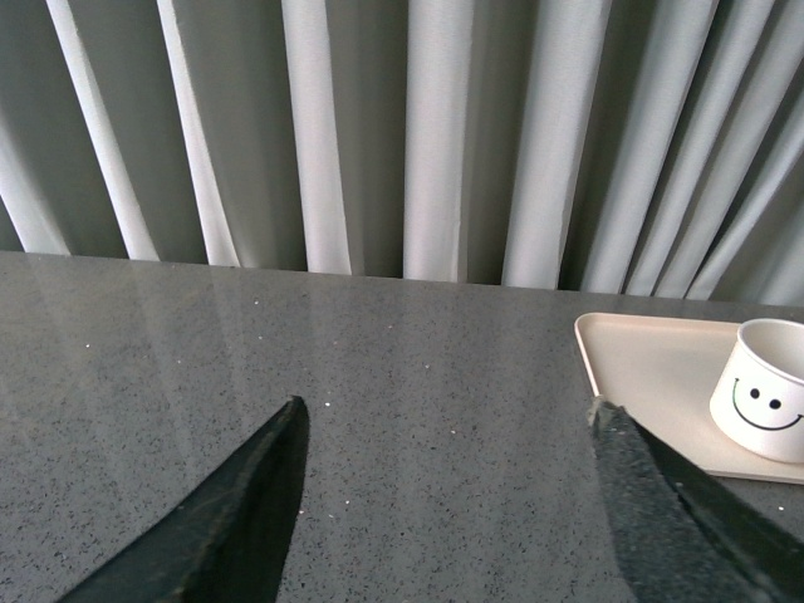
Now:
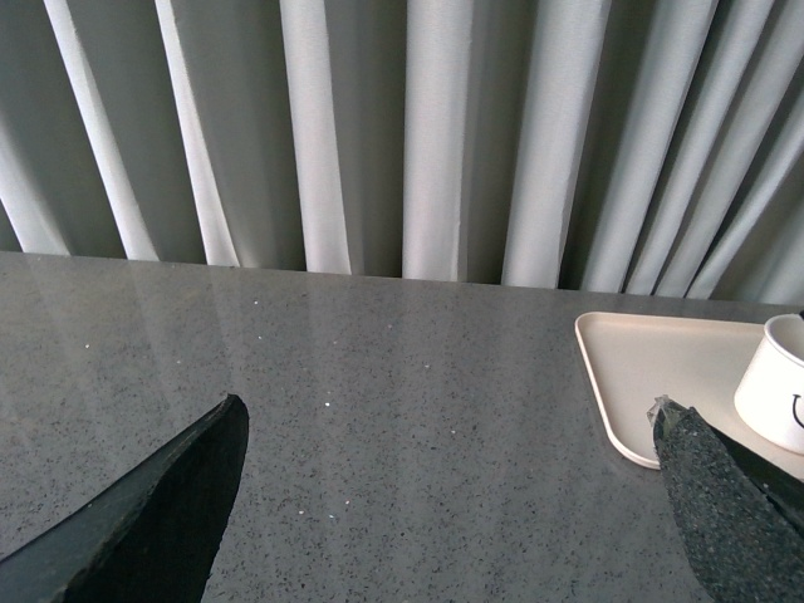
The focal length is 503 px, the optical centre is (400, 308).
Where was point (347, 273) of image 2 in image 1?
[347, 273]
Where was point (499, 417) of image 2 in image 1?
[499, 417]
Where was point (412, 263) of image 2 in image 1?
[413, 263]
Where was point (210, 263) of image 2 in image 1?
[211, 263]
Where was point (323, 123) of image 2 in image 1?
[324, 124]
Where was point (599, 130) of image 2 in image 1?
[600, 131]
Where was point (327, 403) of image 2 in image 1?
[327, 403]
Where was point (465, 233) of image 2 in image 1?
[465, 233]
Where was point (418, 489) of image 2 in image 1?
[418, 489]
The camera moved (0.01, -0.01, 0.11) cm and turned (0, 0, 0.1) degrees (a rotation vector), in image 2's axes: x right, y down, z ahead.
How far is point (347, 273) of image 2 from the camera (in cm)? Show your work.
Same point in image 1: (347, 273)
Lens distortion: small
With the camera's turn undone = (347, 273) rotated by (0, 0, -0.1) degrees = (347, 273)
Parallax in x = 347 - 347 = 0 px, too small to triangulate
Depth: about 67.5 cm
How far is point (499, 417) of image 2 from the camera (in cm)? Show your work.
Same point in image 1: (499, 417)
Lens distortion: small
With the camera's turn undone = (499, 417) rotated by (0, 0, -0.1) degrees = (499, 417)
Parallax in x = 499 - 499 = 0 px, too small to triangulate
Depth: about 44.8 cm
